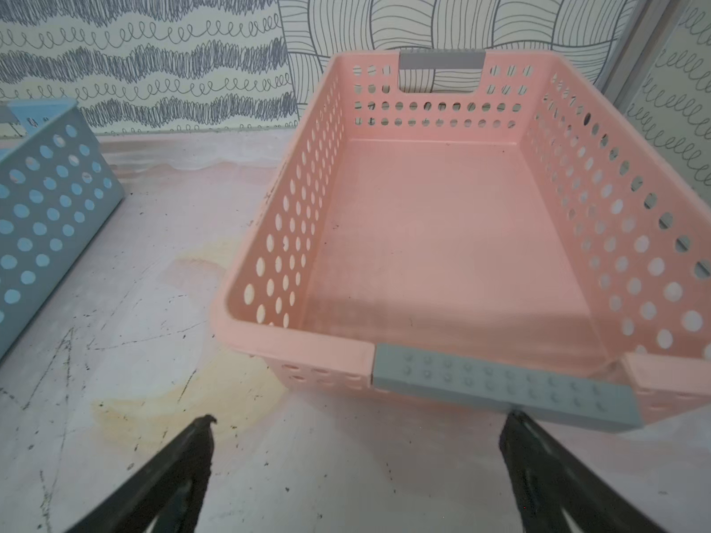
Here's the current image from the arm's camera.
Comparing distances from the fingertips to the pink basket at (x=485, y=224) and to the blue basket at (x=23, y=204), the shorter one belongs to the pink basket.
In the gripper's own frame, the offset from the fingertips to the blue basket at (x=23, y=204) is 22.4 cm left, 3.0 cm up and 12.9 cm forward.
